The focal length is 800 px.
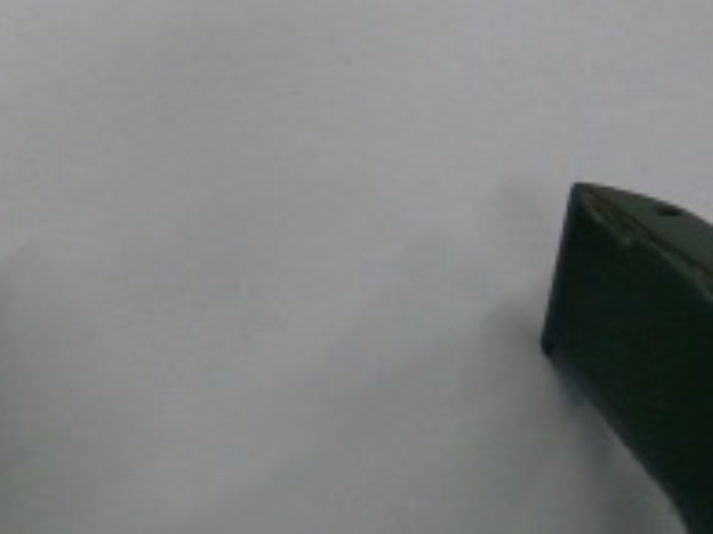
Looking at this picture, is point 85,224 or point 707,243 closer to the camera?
point 707,243

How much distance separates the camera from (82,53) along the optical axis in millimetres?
121

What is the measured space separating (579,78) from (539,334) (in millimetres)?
46

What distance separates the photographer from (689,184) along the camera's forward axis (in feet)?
0.431

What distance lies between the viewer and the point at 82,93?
0.388 feet

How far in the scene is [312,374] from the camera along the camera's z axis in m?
0.108

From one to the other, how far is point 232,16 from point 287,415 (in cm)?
6.7

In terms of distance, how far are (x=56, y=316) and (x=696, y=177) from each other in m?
0.098

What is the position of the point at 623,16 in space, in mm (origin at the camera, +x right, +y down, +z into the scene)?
(44, -42, 143)

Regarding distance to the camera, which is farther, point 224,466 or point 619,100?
point 619,100

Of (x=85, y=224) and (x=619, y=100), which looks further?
(x=619, y=100)

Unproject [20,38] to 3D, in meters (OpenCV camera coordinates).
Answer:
(-0.054, -0.037, 0.120)

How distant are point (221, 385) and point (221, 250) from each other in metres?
0.020

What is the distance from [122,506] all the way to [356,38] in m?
0.082

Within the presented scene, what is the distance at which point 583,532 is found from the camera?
107 mm

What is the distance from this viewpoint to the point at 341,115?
4.93 inches

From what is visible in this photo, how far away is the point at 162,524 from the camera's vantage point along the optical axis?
0.315 ft

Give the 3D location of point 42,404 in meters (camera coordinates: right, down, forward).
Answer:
(-0.041, 0.018, 0.098)

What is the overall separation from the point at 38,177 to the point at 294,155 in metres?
0.039

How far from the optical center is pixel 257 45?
12.8cm

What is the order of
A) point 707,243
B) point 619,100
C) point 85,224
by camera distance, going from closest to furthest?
point 707,243 < point 85,224 < point 619,100

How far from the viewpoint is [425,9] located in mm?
137

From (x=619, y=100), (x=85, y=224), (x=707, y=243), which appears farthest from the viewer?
(x=619, y=100)
